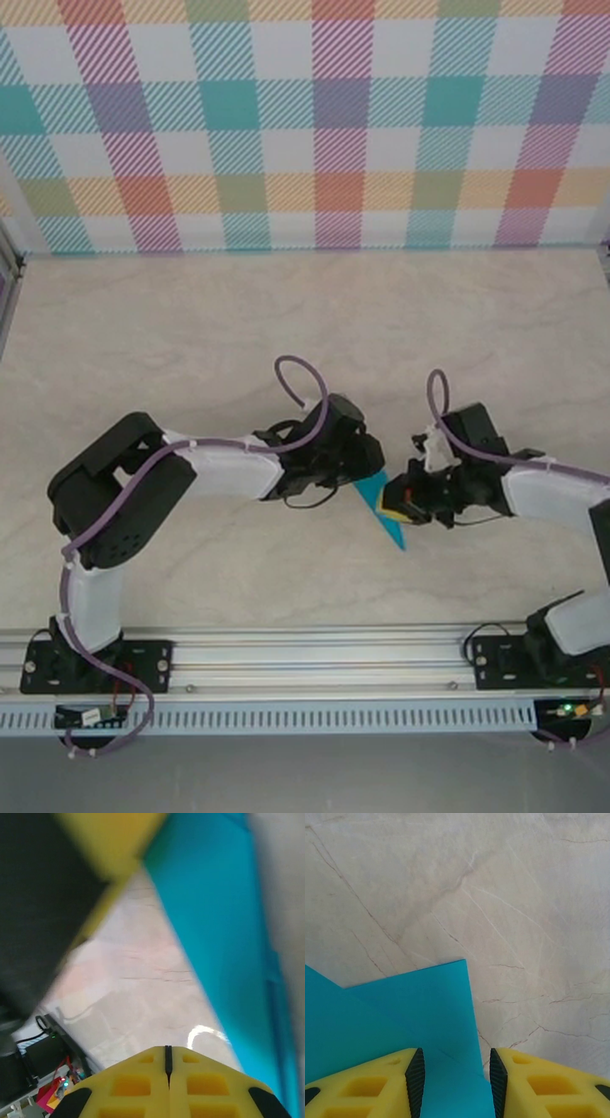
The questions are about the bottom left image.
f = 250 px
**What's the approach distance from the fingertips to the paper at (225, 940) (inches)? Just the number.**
0.9

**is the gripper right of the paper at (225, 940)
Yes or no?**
no

